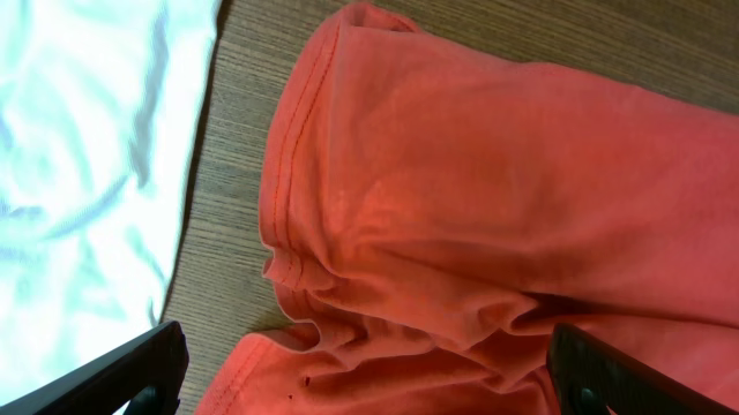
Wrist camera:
Query: Which side of the fingers is the red cloth at column 499, row 197 on, and how far over?
1. left 6.6 cm
2. right 6.6 cm
Result: 2
Query: The red cloth at column 499, row 197 — how far ahead of the fingertips along the approach axis?
1. 20.6 cm
2. 10.2 cm
Result: 2
